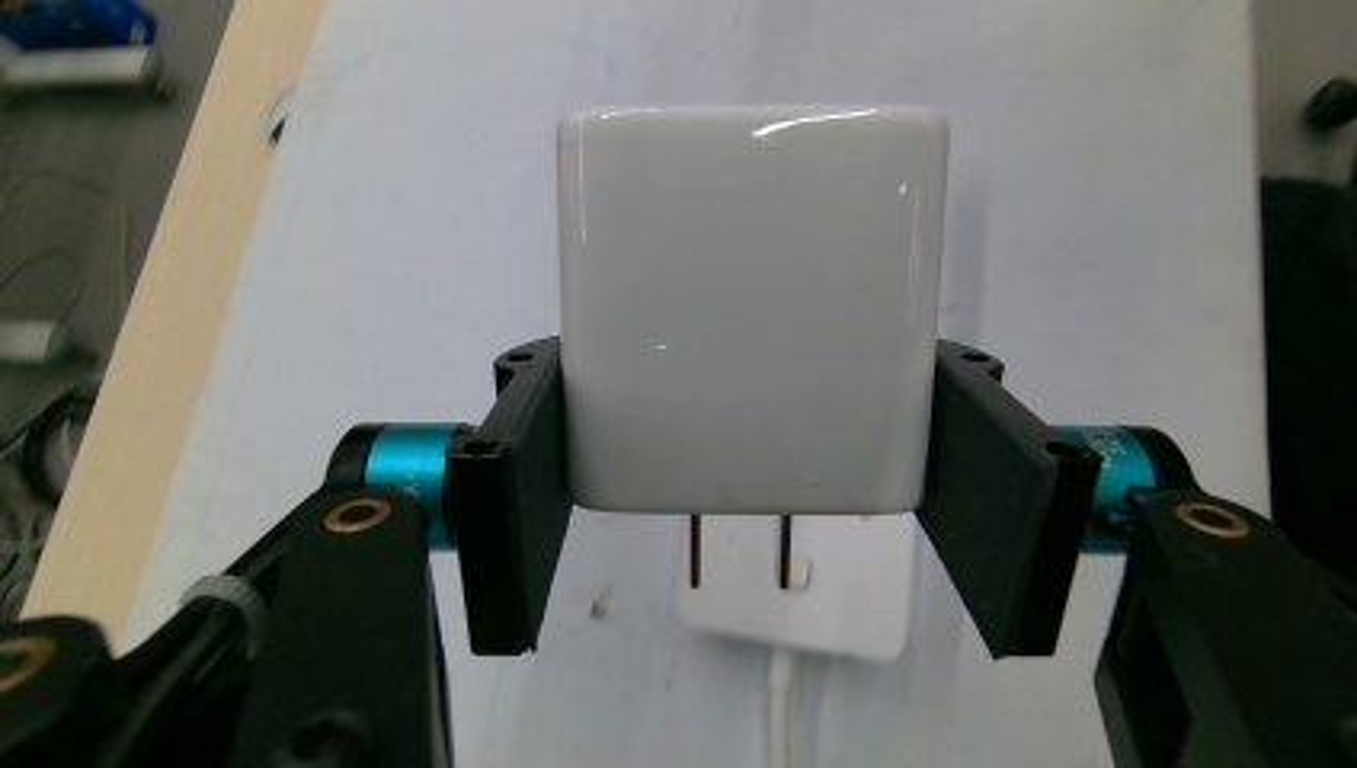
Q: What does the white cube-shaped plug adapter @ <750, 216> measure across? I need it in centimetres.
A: 4.6 centimetres
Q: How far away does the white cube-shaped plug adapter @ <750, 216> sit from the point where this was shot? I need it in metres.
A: 0.081 metres
